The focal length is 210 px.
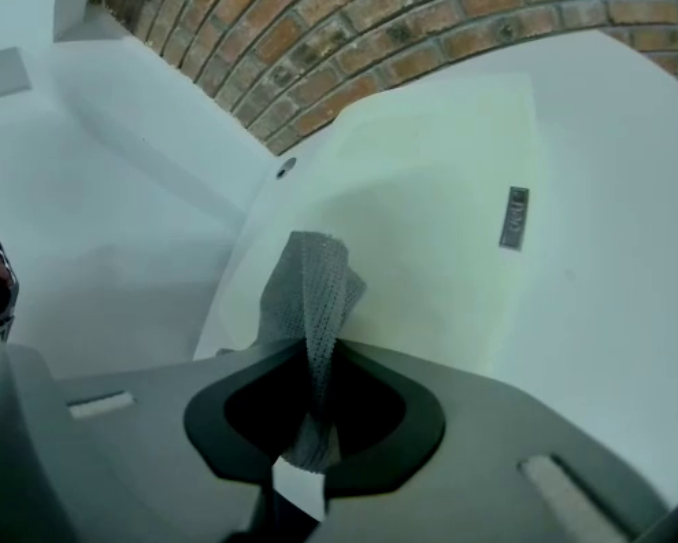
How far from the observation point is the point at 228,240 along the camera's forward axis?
442mm

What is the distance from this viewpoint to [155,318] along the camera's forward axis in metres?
0.33

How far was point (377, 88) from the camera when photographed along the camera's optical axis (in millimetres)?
310

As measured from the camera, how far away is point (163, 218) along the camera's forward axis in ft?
1.09

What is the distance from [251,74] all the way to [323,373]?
53.3cm

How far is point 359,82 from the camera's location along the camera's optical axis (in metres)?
0.30

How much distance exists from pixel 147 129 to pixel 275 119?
0.30 m

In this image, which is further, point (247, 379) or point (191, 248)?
point (191, 248)

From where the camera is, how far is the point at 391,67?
0.27 meters

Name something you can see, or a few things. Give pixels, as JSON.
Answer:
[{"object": "grey mesh cloth", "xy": [310, 285]}, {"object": "small grey label", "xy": [514, 218]}]

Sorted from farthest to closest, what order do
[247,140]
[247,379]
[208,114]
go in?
[247,140], [208,114], [247,379]

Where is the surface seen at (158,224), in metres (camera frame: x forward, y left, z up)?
(0.324, 0.366, 0.085)

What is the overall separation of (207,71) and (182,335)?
59.7cm

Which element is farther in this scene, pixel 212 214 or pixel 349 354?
pixel 212 214

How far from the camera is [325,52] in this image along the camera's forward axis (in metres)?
0.25

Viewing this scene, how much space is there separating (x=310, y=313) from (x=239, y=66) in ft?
1.69

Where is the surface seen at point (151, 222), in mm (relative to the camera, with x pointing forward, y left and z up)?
(314, 376, 86)

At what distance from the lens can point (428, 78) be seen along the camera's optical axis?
0.26 m
